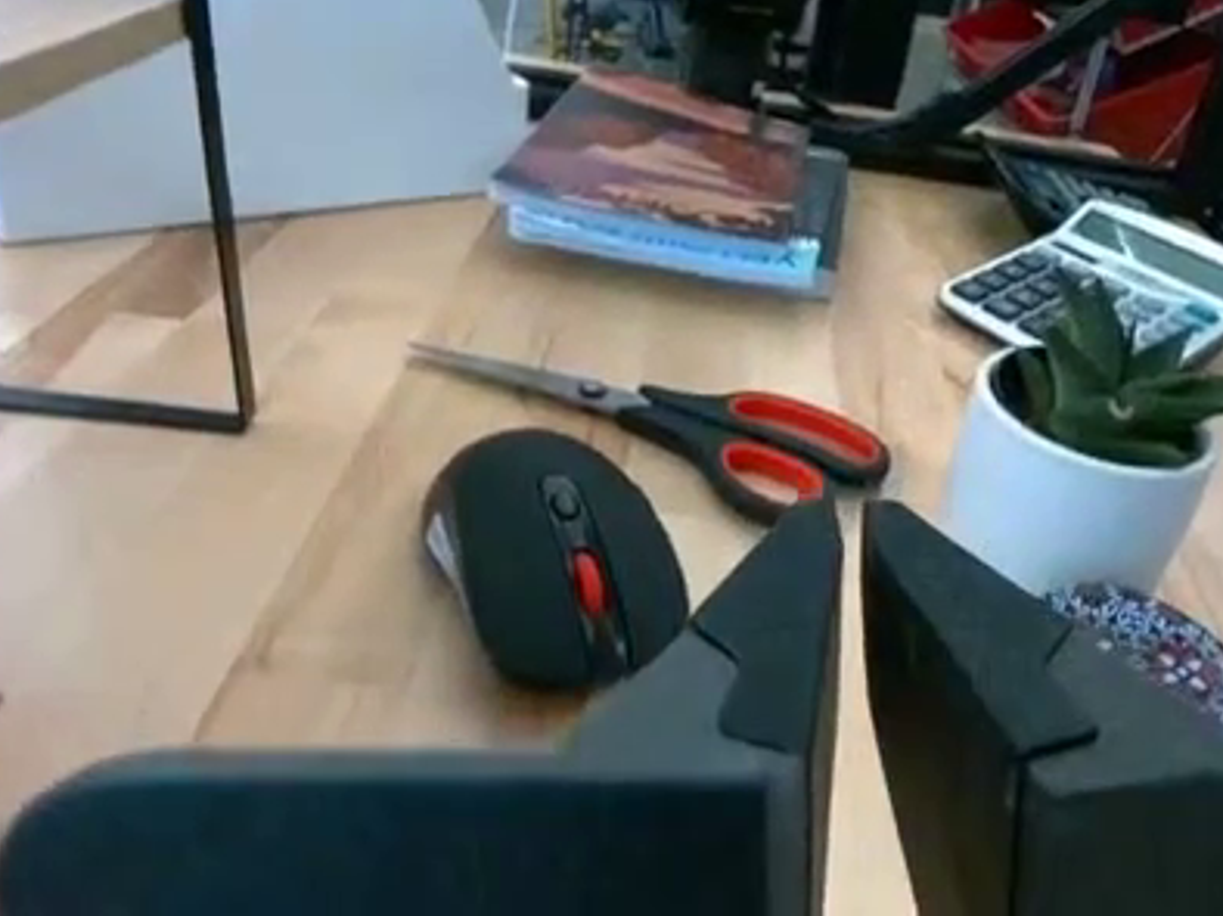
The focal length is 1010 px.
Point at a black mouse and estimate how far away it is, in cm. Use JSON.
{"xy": [544, 541], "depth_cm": 27.5}
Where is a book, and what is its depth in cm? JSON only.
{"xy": [662, 181], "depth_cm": 54.4}
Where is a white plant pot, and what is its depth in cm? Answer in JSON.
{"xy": [1069, 516], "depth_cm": 28.8}
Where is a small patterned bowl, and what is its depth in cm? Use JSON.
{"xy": [1171, 650], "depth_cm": 26.6}
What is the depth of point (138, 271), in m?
0.426
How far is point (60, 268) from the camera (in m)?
0.418
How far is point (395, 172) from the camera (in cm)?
52.7
